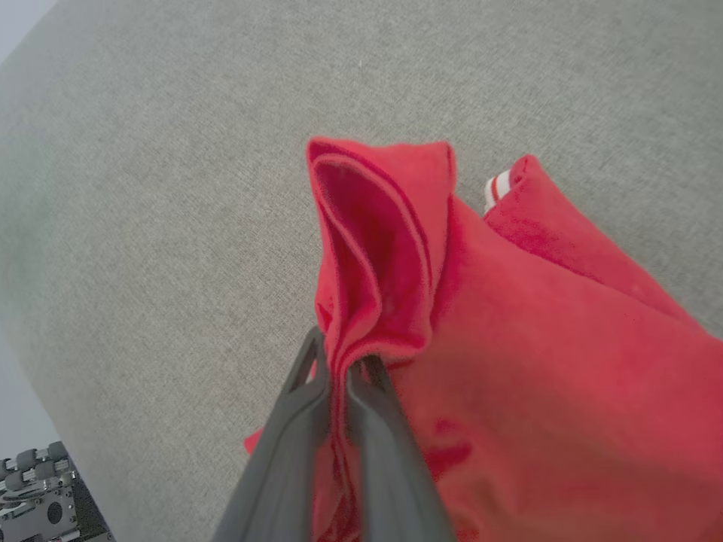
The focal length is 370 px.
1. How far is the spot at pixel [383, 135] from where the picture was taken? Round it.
Approx. 19 centimetres.
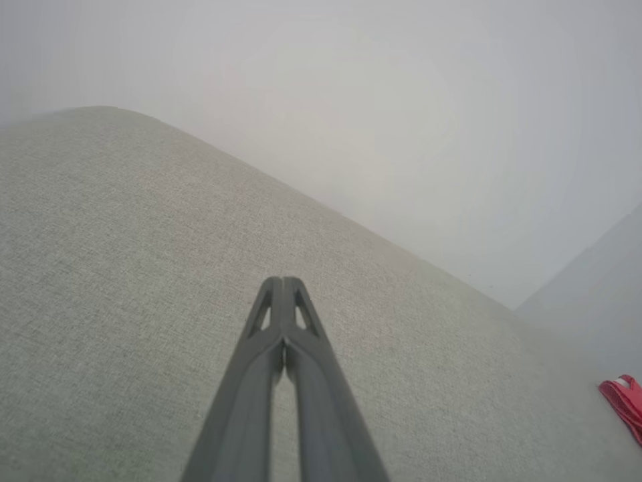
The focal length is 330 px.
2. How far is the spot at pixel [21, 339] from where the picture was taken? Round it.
Approx. 16 centimetres.
